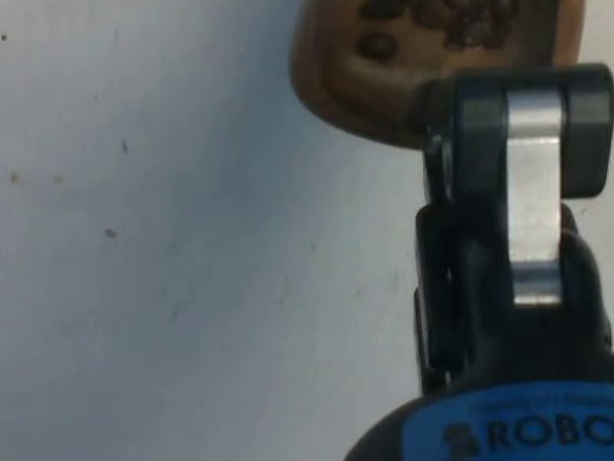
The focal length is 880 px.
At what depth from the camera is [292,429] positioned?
1.464 ft

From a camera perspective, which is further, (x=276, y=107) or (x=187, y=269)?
(x=187, y=269)

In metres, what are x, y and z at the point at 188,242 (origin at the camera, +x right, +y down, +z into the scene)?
(-0.051, 0.005, 0.389)

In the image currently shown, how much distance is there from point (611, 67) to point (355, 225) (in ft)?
0.41

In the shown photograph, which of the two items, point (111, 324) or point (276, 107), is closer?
point (276, 107)

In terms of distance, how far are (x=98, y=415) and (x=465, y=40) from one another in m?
0.28

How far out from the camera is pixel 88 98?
1.165 ft

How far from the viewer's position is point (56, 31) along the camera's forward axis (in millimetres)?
342

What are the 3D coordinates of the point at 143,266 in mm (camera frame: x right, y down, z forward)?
(-72, 16, 395)

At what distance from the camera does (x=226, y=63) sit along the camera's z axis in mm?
349

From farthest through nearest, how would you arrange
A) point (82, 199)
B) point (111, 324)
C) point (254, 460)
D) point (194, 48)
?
point (254, 460), point (111, 324), point (82, 199), point (194, 48)

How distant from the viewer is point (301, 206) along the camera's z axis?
1.251ft

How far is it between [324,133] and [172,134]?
61 millimetres

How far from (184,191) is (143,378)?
0.341ft

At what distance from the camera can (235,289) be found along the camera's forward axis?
1.321ft

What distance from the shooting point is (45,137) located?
0.36 m

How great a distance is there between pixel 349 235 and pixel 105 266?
108 mm

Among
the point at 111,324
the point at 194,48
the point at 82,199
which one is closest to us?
the point at 194,48

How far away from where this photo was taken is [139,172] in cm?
37.2

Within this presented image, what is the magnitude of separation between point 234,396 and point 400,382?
0.269 ft

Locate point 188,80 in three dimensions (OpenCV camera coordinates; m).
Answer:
(-0.046, -0.059, 0.352)

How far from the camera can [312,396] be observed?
43.5 cm
